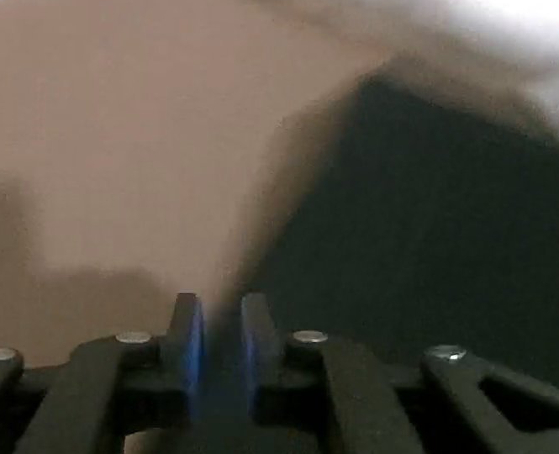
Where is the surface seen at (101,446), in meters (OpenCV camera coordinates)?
(-0.022, 0.028, 0.074)

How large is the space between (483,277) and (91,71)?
23.6 centimetres

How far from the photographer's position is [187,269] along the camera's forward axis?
0.865 feet

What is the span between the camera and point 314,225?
0.901 feet

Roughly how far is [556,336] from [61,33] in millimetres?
322

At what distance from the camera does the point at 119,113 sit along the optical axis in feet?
1.040

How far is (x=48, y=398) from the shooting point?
3.24 inches

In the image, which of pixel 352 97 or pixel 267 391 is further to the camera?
pixel 352 97

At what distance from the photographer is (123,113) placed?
318 mm

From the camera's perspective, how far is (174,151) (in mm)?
302

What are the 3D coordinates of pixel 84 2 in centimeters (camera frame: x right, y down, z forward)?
(-12.6, -14.7, 37.8)

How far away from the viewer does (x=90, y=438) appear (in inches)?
2.90

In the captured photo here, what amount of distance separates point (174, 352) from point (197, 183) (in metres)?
0.186

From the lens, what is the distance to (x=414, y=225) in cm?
27.3

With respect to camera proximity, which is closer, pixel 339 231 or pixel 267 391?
pixel 267 391

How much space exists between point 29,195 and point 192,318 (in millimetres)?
193

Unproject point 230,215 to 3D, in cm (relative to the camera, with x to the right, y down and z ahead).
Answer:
(-2.2, -0.5, 28.0)

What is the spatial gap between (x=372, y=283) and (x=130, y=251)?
0.104 meters

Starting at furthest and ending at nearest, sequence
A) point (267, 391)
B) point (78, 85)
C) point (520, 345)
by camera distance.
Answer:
point (78, 85)
point (520, 345)
point (267, 391)

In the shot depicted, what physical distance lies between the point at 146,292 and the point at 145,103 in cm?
11.3

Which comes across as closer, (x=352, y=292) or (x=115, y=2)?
(x=352, y=292)

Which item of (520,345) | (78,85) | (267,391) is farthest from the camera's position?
(78,85)

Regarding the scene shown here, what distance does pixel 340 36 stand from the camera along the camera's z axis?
353mm
